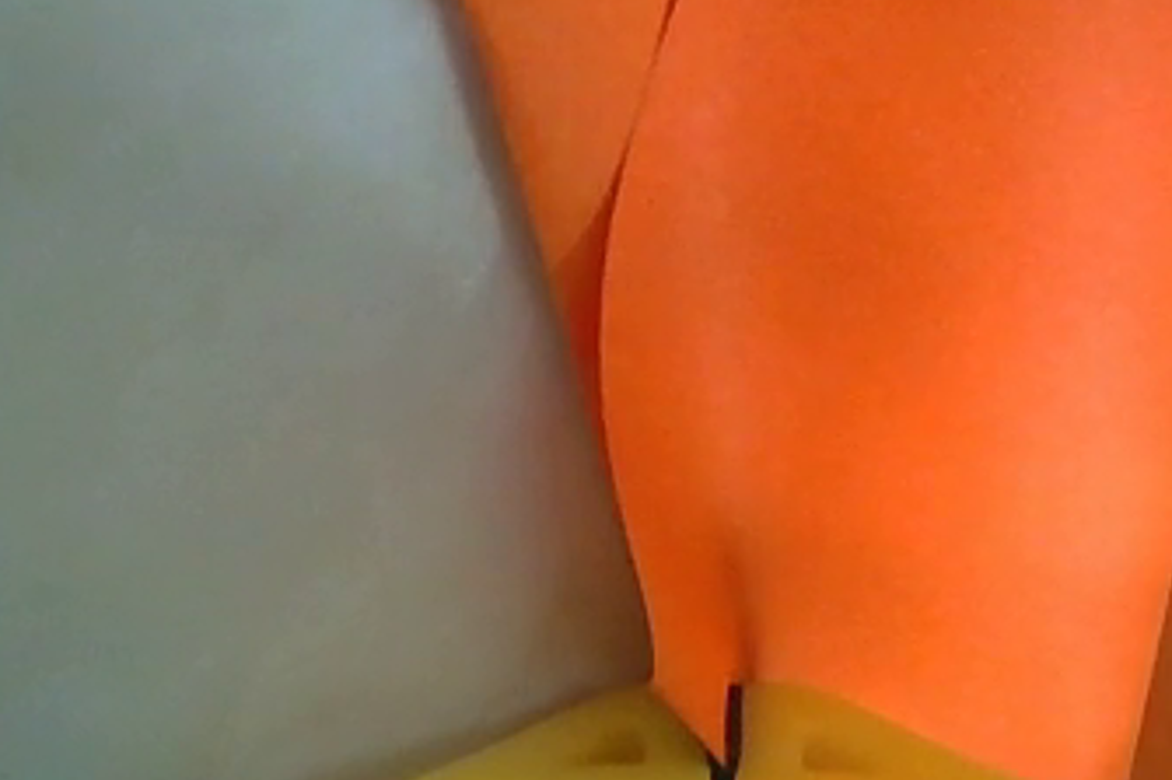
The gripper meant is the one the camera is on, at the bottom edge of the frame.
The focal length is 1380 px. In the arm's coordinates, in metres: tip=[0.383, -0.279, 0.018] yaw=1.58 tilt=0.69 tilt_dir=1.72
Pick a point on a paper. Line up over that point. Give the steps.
Paper: at (1019, 99)
Spot straight below the gripper: (700, 728)
Gap right in the picture ≈ 0.021 m
Gap up in the picture ≈ 0.043 m
Picture right, in the arm's axes = (cos(yaw), sin(yaw)) = (cos(1.58), sin(1.58)) = (-0.009, 1.000)
Picture up, in the arm's axes = (-sin(yaw), cos(yaw)) = (-1.000, -0.009)
Move = gap right · picture right + gap up · picture up = 0.021 · (-0.009, 1.000) + 0.043 · (-1.000, -0.009) = (-0.043, 0.021) m
New position = tip + move = (0.383, -0.279) + (-0.043, 0.021) = (0.340, -0.258) m
Distance to move = √((-0.043)² + 0.021²) = 0.048 m
Lined up already (within 0.02 m)? 0.048 ≥ 0.02, so no
